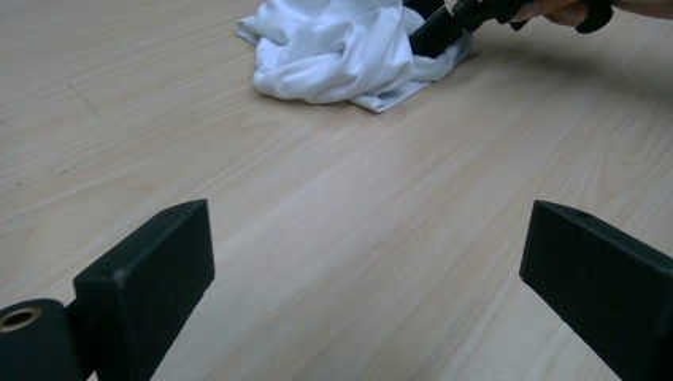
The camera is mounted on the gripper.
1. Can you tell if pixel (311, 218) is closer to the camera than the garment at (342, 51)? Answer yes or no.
Yes
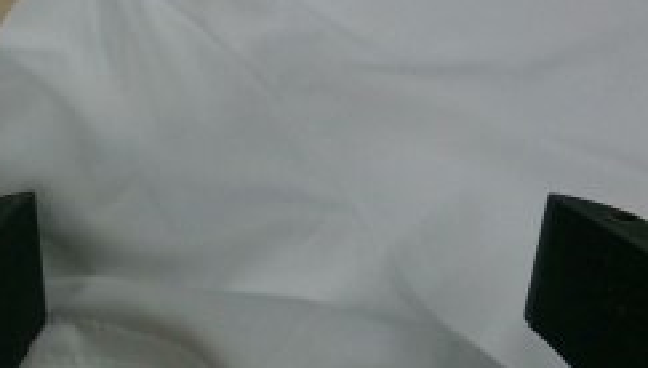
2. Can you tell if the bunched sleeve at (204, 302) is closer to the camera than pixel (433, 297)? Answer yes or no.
Yes
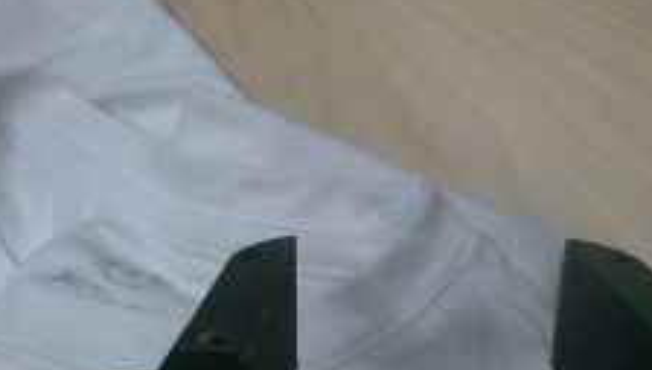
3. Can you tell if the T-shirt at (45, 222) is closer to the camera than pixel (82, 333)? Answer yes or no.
No
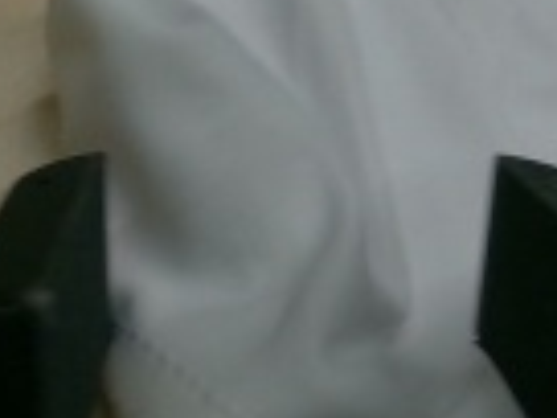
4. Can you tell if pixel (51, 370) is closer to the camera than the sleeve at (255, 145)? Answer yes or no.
Yes
